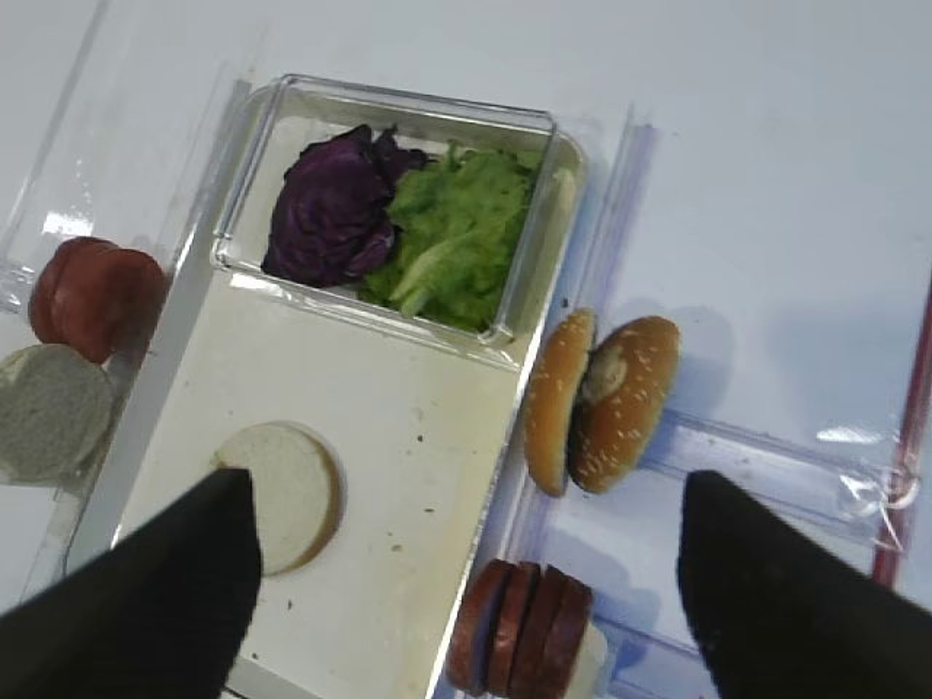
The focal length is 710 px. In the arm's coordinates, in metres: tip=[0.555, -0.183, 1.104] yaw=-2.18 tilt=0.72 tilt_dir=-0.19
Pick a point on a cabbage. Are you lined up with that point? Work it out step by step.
Cabbage: pixel (331, 233)
Going straight down, the gripper lands at: (644, 522)
Gap right in the image ~ -0.171 m
Gap up in the image ~ 0.168 m
Image right, in the arm's axes = (cos(yaw), sin(yaw)) = (cos(-2.18), sin(-2.18)) = (-0.572, -0.820)
Image up, in the arm's axes = (-sin(yaw), cos(yaw)) = (0.820, -0.572)
Move = gap right * image right + gap up * image up = -0.171 * (-0.572, -0.820) + 0.168 * (0.820, -0.572) = (0.236, 0.044) m
New position = tip + move = (0.555, -0.183) + (0.236, 0.044) = (0.791, -0.139) m
Distance to move = sqrt(0.236**2 + 0.044**2) = 0.240 m
Lined up (within 0.02 m)? 0.240 >= 0.02, so no
